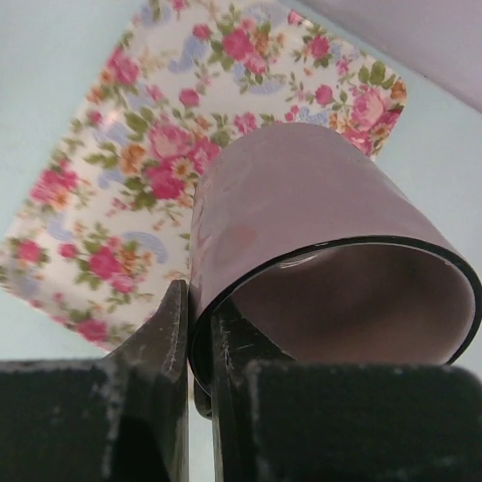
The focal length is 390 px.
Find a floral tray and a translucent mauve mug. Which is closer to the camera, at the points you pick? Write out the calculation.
Floral tray: pixel (200, 72), depth: about 30.8 cm
Translucent mauve mug: pixel (365, 293), depth: about 16.4 cm
Depths: 16.4 < 30.8
Closer to the camera: translucent mauve mug
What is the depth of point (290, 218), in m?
0.11
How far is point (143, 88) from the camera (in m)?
0.31
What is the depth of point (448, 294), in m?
0.13
